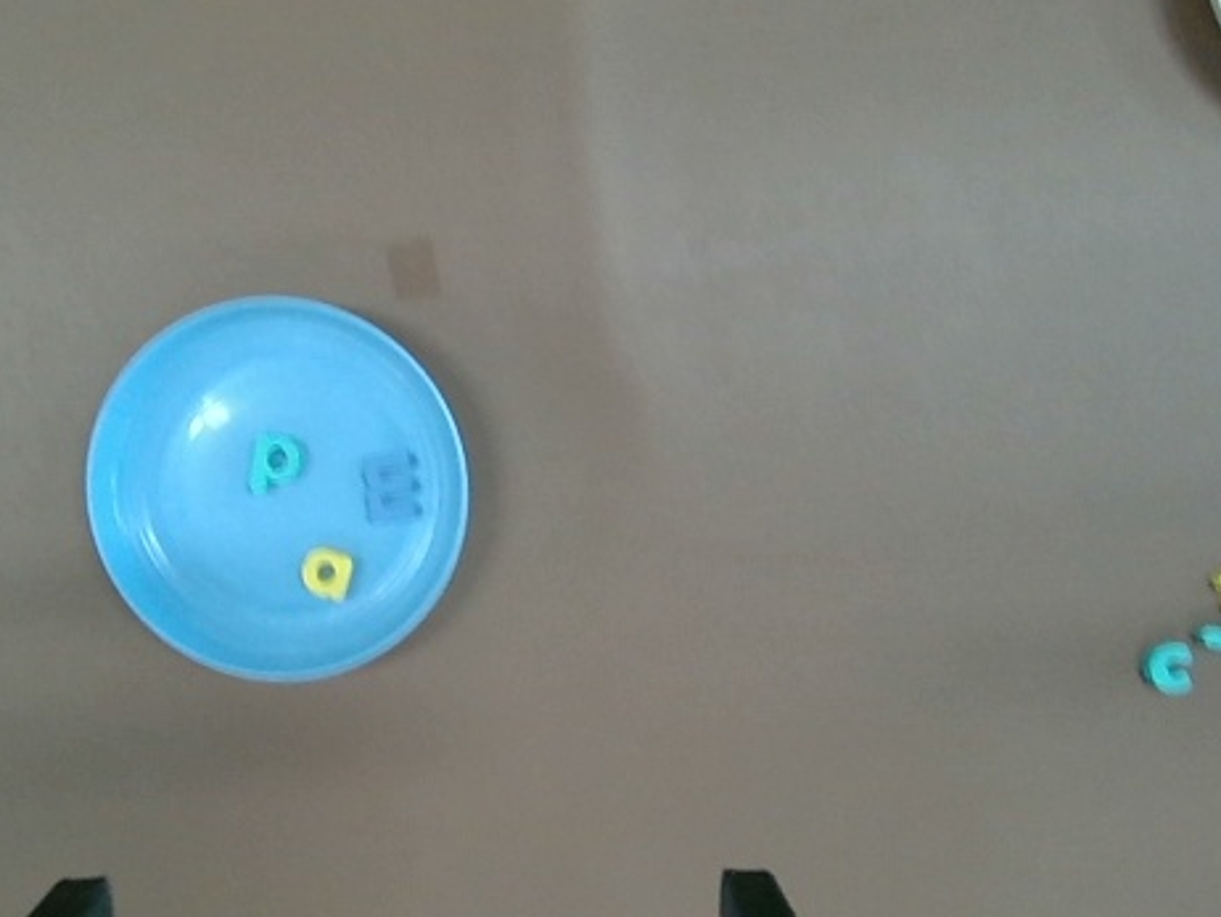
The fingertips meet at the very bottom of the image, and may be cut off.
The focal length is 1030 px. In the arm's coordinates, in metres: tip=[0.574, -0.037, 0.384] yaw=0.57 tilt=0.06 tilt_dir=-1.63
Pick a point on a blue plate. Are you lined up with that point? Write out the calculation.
Blue plate: pixel (178, 558)
Spot straight below the gripper: (492, 523)
Error right in the image: about -0.169 m
Error up in the image: about -0.015 m
Image right, in the arm's axes = (cos(yaw), sin(yaw)) = (cos(0.57), sin(0.57)) = (0.842, 0.540)
Image up, in the arm's axes = (-sin(yaw), cos(yaw)) = (-0.540, 0.842)
Move = error right * image right + error up * image up = -0.169 * (0.842, 0.540) + (-0.015) * (-0.540, 0.842) = (-0.134, -0.104) m
Target = tip + move = (0.574, -0.037) + (-0.134, -0.104) = (0.440, -0.141) m
Length of the move = sqrt((-0.134)^2 + (-0.104)^2) = 0.170 m
Lined up (within 0.02 m)? 0.170 >= 0.02, so no
